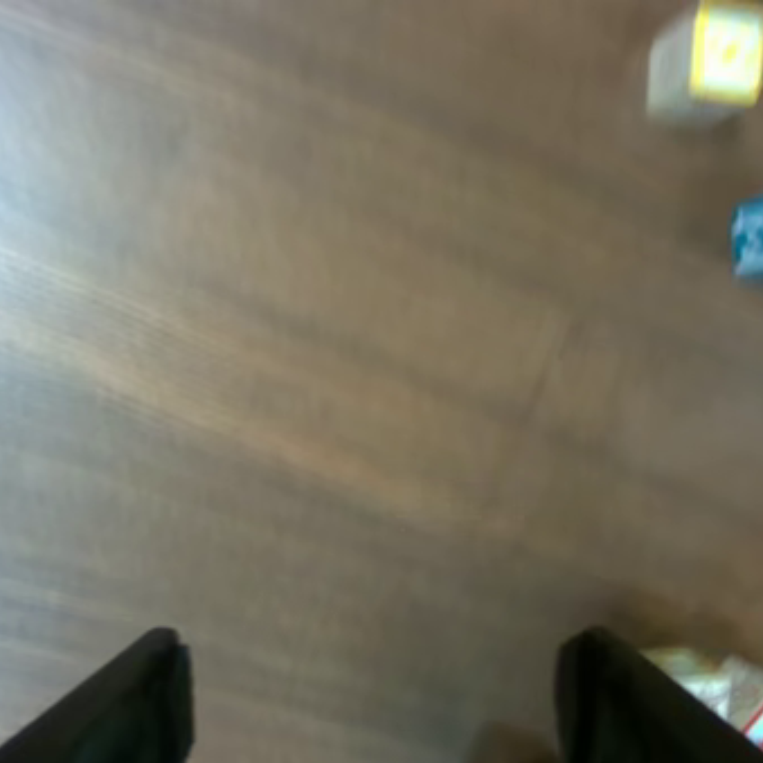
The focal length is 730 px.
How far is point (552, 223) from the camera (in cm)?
29.1
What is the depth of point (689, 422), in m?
0.308
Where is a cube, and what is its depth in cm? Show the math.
Location: (707, 52)
Endpoints: (651, 60), (762, 67)
Apparent size = sqrt((762 - 651)**2 + (67 - 60)**2) = 111 px
True size ~ 4.0 cm
Depth = focal length * true size / apparent size = 730 * 4.0 / 111 = 26.3 cm
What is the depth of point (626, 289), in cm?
29.9
